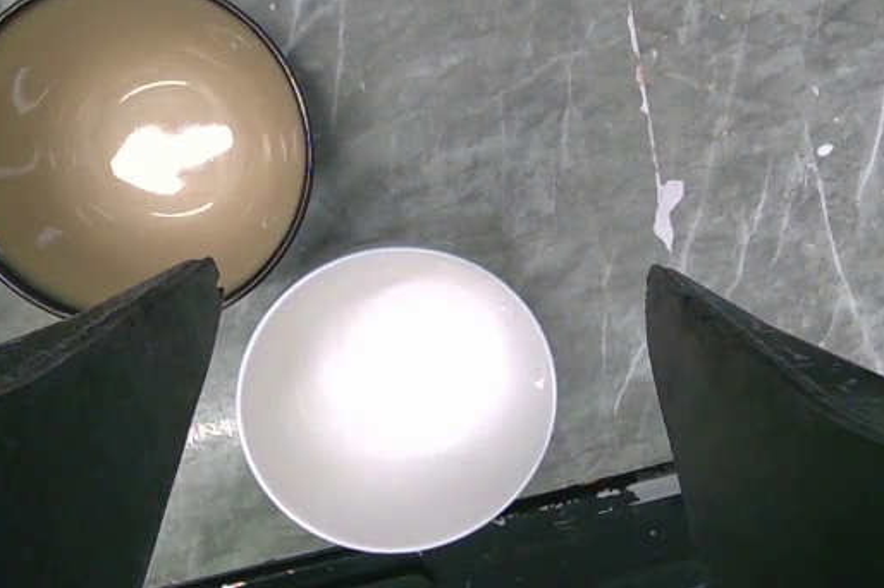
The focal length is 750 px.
Counting pixel columns from the left edge, does the brown bowl @ 129,147 come after the middle column?
=> No.
Which way should the camera pan to bring the brown bowl @ 129,147 to the centre of the view, left or right?
=> Left.
